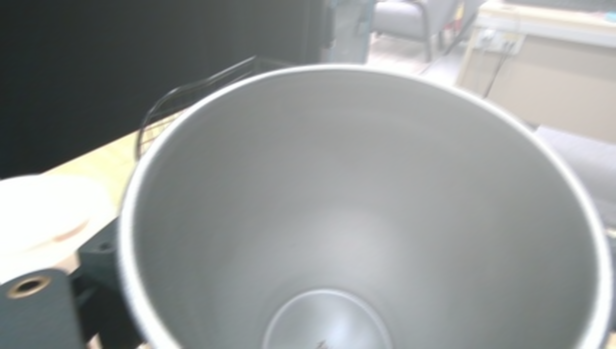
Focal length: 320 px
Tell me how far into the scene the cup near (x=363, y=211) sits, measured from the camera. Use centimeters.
The cup near (x=363, y=211) sits about 15.8 cm away.
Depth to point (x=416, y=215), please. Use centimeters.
The camera is 13.8 cm from point (x=416, y=215).
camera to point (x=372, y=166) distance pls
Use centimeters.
It's roughly 14.1 cm from the lens.
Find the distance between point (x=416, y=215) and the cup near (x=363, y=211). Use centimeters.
They're about 2.8 cm apart.
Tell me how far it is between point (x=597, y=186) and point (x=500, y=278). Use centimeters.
It's about 218.2 cm.
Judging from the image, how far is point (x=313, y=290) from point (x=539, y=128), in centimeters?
Around 252.6 cm, point to point.
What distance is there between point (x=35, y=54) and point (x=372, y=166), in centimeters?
About 109.3 cm.
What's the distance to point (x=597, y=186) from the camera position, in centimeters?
About 167.8 cm from the camera.
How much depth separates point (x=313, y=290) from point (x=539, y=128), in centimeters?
Something like 194.7 cm.
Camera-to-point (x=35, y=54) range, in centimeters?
Point (x=35, y=54) sits about 85.1 cm away.
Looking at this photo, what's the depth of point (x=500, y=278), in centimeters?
Depth: 9.1 cm.
